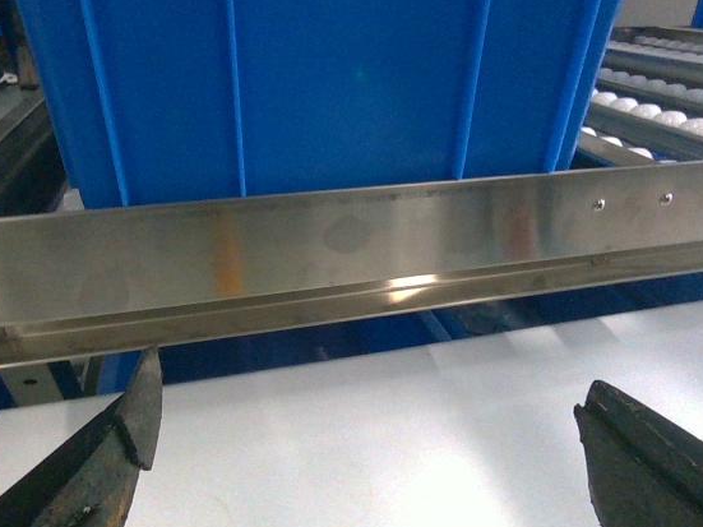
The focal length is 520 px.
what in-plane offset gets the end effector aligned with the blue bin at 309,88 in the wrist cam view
1.2 centimetres to the left, then 2.2 centimetres up
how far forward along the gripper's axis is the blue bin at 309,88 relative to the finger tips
22.2 centimetres
